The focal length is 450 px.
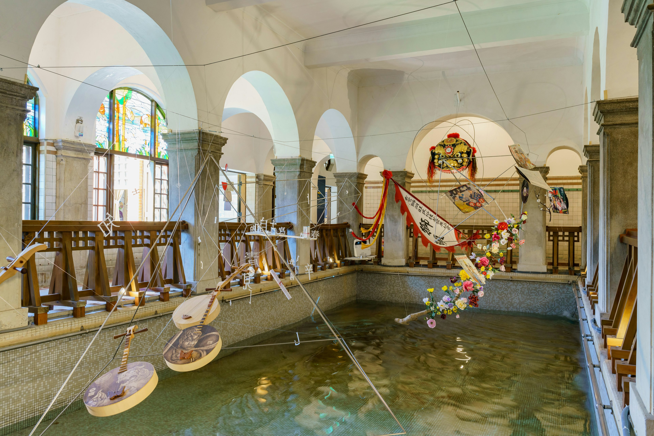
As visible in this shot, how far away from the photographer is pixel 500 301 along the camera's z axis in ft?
25.8

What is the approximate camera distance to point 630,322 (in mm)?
2668

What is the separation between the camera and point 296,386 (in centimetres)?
418

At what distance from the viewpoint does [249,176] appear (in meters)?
11.4

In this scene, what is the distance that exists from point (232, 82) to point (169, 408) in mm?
3904

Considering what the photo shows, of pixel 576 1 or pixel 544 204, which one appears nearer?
pixel 576 1

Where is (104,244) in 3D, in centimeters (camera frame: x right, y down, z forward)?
(-221, 27, 443)

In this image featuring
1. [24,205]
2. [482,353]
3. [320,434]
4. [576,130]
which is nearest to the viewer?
[320,434]

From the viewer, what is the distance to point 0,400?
3119 mm

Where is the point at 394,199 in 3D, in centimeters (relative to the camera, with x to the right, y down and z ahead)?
(138, -38, 912)

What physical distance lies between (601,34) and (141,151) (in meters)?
7.66

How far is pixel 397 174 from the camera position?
895 centimetres

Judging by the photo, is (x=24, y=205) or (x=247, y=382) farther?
(x=24, y=205)

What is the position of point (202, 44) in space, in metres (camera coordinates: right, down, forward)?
(-1.43, -2.00, 5.14)

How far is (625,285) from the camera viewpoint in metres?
3.18

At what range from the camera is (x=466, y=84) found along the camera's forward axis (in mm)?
8461

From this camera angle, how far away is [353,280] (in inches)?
348

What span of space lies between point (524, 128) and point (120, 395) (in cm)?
788

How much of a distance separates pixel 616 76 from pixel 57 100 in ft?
23.2

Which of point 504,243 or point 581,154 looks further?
point 581,154

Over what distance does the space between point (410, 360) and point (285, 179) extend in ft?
11.9

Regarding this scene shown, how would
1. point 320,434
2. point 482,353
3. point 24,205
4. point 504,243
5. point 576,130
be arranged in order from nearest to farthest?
point 320,434, point 504,243, point 482,353, point 24,205, point 576,130

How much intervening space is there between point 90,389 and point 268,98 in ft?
17.9
